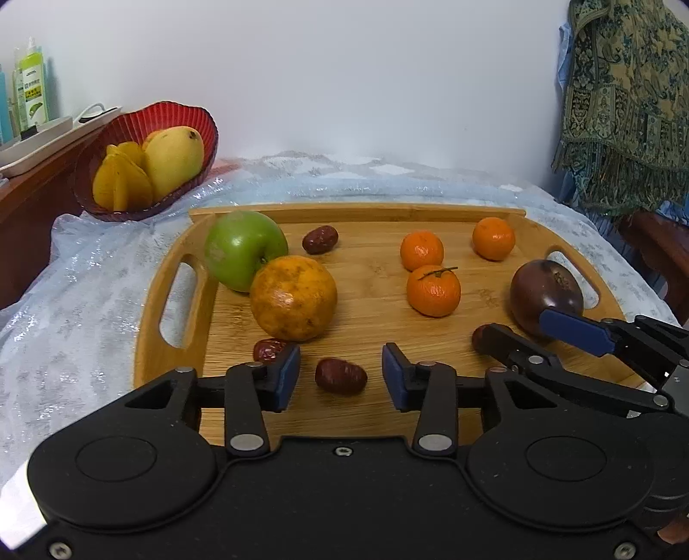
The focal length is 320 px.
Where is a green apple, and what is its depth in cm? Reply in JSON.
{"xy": [243, 250], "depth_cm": 20.0}
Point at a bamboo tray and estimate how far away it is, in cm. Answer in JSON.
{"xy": [370, 413], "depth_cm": 16.6}
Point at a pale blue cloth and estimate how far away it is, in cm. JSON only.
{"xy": [86, 323], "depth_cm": 20.1}
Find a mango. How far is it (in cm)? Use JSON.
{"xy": [174, 159], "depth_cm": 31.2}
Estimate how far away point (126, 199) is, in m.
0.298
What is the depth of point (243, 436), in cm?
6.2
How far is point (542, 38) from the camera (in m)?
0.440
